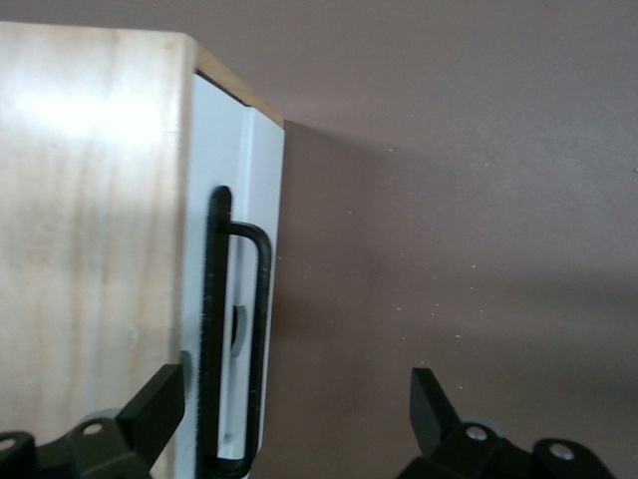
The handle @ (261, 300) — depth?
22.6 cm.

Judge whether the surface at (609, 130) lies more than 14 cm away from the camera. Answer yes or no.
Yes.

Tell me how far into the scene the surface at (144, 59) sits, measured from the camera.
16.8 cm.

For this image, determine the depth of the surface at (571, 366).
36.9 cm.

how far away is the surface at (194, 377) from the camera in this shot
21.8 cm.

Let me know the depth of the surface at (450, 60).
35.1 cm.

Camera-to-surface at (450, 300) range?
37.6 cm.

